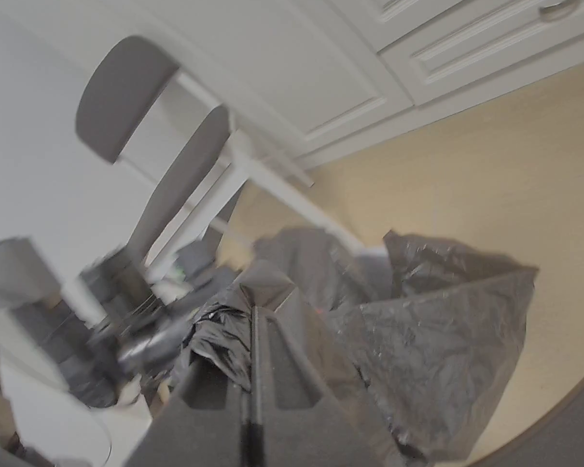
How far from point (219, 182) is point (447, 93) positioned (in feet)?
1.852

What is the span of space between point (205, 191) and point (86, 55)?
817mm

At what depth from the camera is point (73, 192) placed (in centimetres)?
78.3

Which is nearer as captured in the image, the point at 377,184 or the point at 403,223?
the point at 403,223

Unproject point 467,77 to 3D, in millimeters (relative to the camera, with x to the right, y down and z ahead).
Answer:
(406, -315, 434)

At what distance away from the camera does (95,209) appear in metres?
0.852

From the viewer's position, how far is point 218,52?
52.2cm

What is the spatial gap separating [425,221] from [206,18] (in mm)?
687

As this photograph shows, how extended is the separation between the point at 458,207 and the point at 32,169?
141.8 centimetres

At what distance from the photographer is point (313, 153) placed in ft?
2.756

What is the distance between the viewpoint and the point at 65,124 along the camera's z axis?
730 millimetres

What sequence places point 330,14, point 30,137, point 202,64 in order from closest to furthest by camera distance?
point 330,14 < point 202,64 < point 30,137

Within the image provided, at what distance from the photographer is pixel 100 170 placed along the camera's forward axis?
2.818 ft

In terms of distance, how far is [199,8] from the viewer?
40.4 centimetres

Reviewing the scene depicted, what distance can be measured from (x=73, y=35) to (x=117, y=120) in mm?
427

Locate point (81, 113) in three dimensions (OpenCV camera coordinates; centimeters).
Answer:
(-62.5, -33.9, 52.0)

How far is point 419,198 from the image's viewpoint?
55.5 cm

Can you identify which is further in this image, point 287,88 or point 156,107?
point 156,107

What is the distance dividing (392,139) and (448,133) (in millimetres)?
172

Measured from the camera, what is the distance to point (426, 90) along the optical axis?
50.1 cm

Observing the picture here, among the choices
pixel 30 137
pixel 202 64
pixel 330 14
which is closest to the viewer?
pixel 330 14

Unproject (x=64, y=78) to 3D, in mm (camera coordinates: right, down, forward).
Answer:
(-968, -634, 649)

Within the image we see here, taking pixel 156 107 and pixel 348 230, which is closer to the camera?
pixel 348 230
